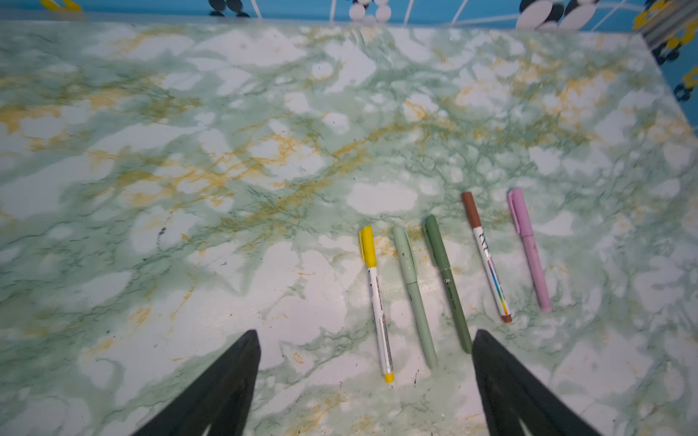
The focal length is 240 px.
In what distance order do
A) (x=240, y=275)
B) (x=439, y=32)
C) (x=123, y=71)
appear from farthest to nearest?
1. (x=439, y=32)
2. (x=123, y=71)
3. (x=240, y=275)

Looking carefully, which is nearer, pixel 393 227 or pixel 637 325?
pixel 393 227

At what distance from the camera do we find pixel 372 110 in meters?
0.320

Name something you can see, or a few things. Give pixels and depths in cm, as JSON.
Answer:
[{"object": "pale green pen", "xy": [415, 298], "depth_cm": 25.3}, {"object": "dark green pen", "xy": [447, 282], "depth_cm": 26.2}, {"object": "yellow-capped white pen", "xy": [379, 309], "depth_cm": 24.7}]

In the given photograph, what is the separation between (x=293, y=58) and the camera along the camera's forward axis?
0.323 metres

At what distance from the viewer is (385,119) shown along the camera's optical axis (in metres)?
0.319

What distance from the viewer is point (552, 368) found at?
0.265 m

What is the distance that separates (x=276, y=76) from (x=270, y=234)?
0.191m

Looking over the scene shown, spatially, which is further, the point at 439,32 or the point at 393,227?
the point at 439,32

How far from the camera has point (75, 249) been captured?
0.228 m

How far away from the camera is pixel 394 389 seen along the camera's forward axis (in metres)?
0.236

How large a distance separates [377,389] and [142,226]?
27.5cm

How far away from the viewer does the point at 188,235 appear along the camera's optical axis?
246 mm

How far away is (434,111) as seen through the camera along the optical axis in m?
0.335

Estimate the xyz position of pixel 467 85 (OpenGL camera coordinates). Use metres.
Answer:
(0.149, 0.158, -0.357)

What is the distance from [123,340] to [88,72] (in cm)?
27.5

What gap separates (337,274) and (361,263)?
28 mm

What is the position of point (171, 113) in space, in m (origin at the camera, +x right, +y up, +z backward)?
(-0.220, 0.094, -0.277)
